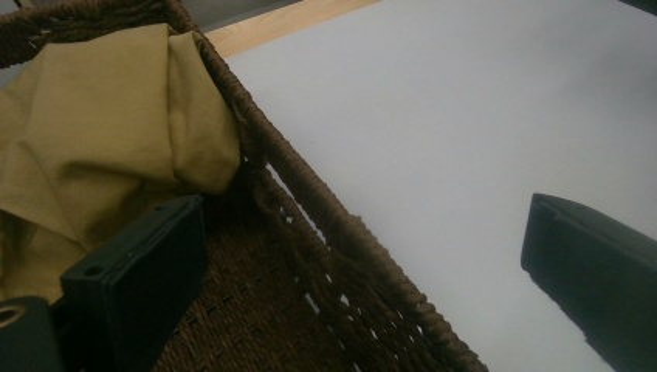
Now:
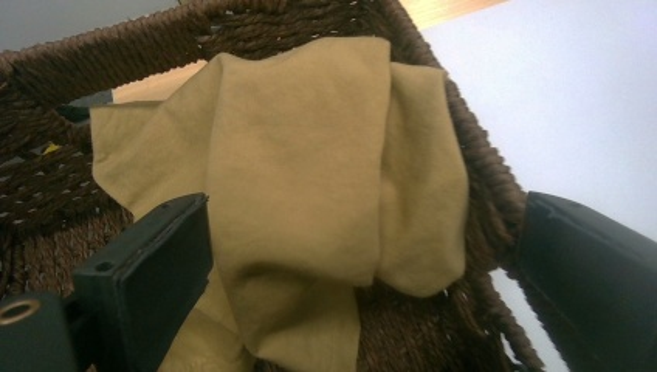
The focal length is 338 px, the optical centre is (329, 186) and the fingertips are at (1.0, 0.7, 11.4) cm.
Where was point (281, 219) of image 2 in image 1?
[90, 132]
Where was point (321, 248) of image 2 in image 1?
[122, 148]
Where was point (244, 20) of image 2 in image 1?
[69, 25]
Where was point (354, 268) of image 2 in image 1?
[152, 163]
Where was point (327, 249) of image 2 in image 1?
[127, 148]
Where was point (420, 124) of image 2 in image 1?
[183, 65]
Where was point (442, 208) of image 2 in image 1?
[206, 114]
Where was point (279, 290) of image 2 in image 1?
[99, 188]
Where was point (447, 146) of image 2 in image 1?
[199, 73]
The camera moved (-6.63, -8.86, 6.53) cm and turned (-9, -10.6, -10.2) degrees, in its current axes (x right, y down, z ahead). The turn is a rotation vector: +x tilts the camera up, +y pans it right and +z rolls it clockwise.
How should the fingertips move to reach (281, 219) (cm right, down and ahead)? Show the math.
Match in image 1: (90, 132)
Lens distortion: small
With the camera's turn undone = (90, 132) rotated by (9, 10.6, 10.2) degrees = (182, 50)
Parallax in y = 50 - 219 = -169 px
Pixels from centre = 50 - 186 = -136 px
Depth = (focal length * move down - pixels from centre * move ahead) / parallax = (338 * (-8.86) - (-136) * 6.53) / (-169) = (-2994.68 - (-888.08)) / (-169) = -2106.6 / (-169) = 12.5 cm
Right of the camera = (x - centre x) * depth / focal length = (281 - 329) * 12.5 / 338 = -1.8 cm
Down from the camera = (y - centre y) * depth / focal length = (219 - 186) * 12.5 / 338 = 1.2 cm
From the fingertips = (right, down, depth) - fingertips = (-1.8, 1.2, 12.5) - (1.0, 0.7, 11.4) = (-2.8, 0.5, 1.1) cm
Would the fingertips close on that exact spot? maybe
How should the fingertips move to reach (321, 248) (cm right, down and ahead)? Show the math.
Match in image 1: (122, 148)
Lens distortion: small
With the camera's turn undone = (122, 148) rotated by (9, 10.6, 10.2) degrees = (208, 69)
Parallax in y = 69 - 248 = -179 px
Pixels from centre = 69 - 186 = -117 px
Depth = (focal length * move down - pixels from centre * move ahead) / parallax = (338 * (-8.86) - (-117) * 6.53) / (-179) = (-2994.68 - (-764.01)) / (-179) = -2230.67 / (-179) = 12.5 cm
Right of the camera = (x - centre x) * depth / focal length = (321 - 329) * 12.5 / 338 = -0.3 cm
Down from the camera = (y - centre y) * depth / focal length = (248 - 186) * 12.5 / 338 = 2.3 cm
From the fingertips = (right, down, depth) - fingertips = (-0.3, 2.3, 12.5) - (1.0, 0.7, 11.4) = (-1.3, 1.6, 1.1) cm
Would the fingertips close on that exact spot? no
